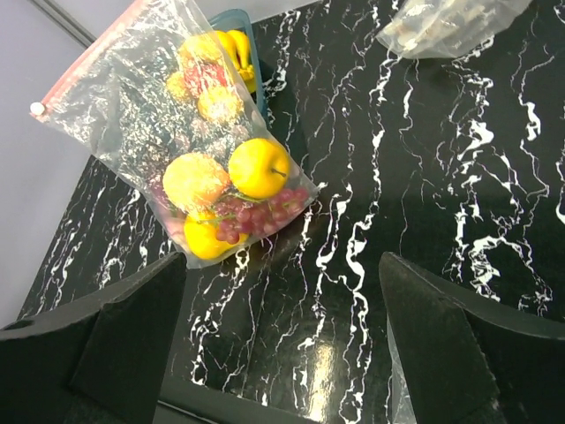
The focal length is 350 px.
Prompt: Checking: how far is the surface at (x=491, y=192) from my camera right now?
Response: Depth: 38.1 cm.

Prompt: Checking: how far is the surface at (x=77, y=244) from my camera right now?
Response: Depth: 72.1 cm.

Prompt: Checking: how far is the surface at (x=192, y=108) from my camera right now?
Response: Depth: 43.7 cm.

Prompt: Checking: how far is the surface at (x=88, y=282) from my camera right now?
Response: Depth: 65.0 cm.

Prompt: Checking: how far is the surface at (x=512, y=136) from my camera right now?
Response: Depth: 39.4 cm.

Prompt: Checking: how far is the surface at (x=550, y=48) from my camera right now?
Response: Depth: 41.5 cm.

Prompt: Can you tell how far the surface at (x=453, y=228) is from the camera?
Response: Maybe 38.4 cm.

